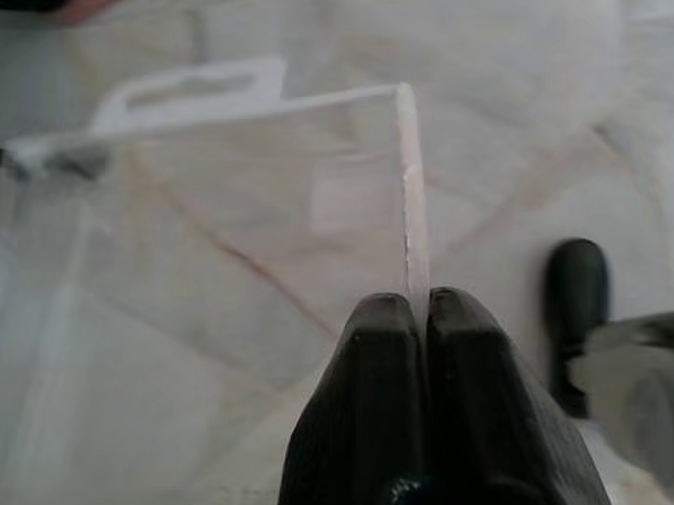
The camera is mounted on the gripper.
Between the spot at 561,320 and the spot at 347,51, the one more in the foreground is the spot at 561,320.
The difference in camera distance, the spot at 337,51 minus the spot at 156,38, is -124mm.
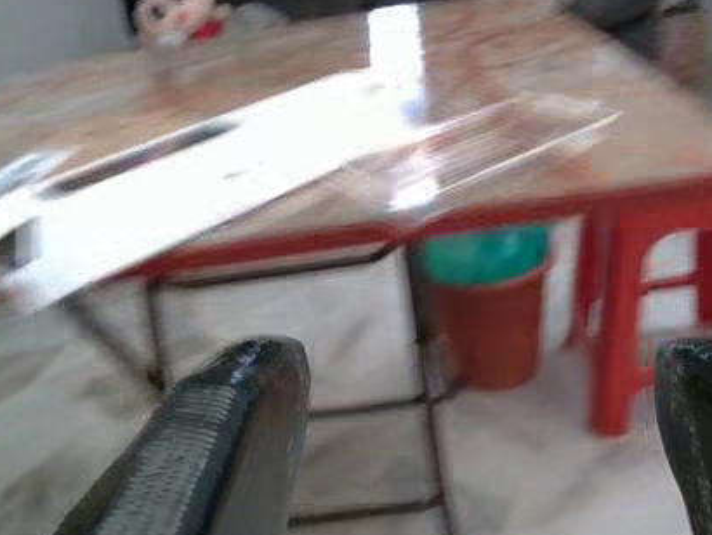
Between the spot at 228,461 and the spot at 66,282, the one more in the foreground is the spot at 228,461.
